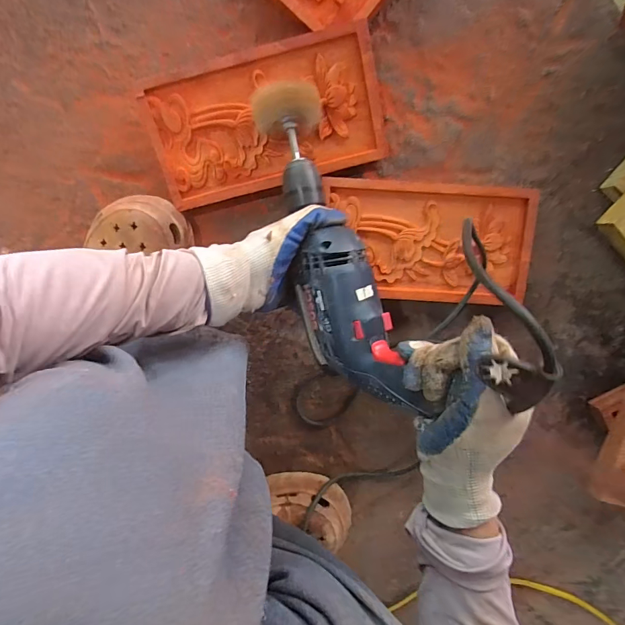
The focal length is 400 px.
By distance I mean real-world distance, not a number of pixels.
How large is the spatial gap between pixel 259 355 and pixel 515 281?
1.078 feet

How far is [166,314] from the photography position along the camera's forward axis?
30.5cm

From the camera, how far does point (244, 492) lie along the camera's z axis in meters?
0.211

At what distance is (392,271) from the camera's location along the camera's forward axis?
47.0cm

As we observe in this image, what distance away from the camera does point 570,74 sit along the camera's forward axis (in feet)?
1.463

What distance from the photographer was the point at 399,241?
0.464m

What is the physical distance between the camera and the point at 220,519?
143 millimetres

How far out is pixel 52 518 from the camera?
11.3 cm

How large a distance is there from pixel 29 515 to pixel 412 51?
20.55 inches

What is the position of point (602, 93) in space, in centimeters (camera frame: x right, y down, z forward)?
(33.0, -24.9, 44.9)

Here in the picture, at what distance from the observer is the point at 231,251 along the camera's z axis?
1.113 ft

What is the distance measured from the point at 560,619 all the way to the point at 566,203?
0.614 meters

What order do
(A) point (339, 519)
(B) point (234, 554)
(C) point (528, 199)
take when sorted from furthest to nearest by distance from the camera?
(A) point (339, 519) > (C) point (528, 199) > (B) point (234, 554)

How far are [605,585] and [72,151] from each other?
36.99 inches

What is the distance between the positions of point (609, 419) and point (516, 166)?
34.9 cm

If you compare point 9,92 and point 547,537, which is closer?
point 9,92

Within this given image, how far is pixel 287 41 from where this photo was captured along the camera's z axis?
0.406m

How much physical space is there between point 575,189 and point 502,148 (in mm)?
100

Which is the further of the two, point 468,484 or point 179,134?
point 179,134

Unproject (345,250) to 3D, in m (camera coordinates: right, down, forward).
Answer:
(0.030, -0.057, 0.360)

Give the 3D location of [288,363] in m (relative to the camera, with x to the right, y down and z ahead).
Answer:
(-0.031, 0.067, 0.517)

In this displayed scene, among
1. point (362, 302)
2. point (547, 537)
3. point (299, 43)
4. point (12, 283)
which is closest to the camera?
point (12, 283)

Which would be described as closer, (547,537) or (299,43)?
(299,43)
